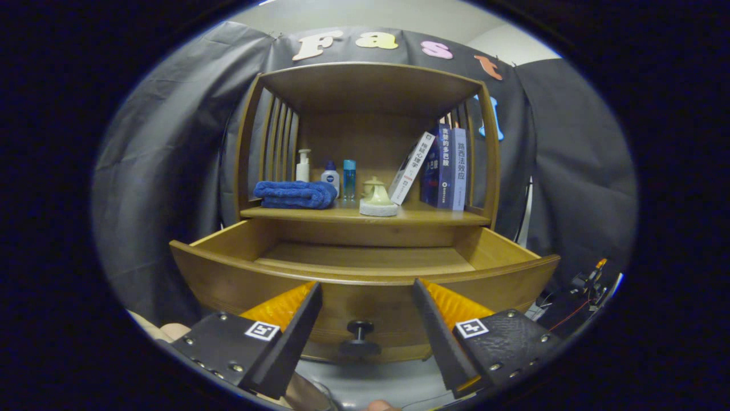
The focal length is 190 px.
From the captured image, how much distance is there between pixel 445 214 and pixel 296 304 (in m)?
0.35

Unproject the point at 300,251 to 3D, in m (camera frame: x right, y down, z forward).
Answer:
(-0.168, 0.106, 0.420)

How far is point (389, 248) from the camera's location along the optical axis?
45.8 cm

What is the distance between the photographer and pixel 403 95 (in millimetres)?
431

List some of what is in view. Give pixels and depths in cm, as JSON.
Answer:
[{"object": "countertop", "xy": [433, 216], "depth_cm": 35.4}, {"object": "folded blue towel", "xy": [295, 194], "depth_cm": 36.0}, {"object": "wooden drawer", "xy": [239, 274], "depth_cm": 13.6}, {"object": "small cream teapot", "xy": [377, 197], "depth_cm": 34.1}]

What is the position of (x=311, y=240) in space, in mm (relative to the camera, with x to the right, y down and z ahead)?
(-153, 82, 466)

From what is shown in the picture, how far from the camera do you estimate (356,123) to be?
612 mm

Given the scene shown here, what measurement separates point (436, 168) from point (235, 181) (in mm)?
487

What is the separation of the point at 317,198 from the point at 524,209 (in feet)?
3.44

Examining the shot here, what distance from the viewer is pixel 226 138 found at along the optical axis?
571 mm

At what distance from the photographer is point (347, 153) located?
63.6 cm

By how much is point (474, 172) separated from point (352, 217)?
326 millimetres

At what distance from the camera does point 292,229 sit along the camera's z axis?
455mm

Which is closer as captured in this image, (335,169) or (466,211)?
(466,211)

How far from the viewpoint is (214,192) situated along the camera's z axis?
0.57m

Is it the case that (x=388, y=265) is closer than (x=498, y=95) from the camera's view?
Yes

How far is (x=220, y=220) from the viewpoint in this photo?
2.056 feet

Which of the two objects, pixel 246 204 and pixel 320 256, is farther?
pixel 320 256
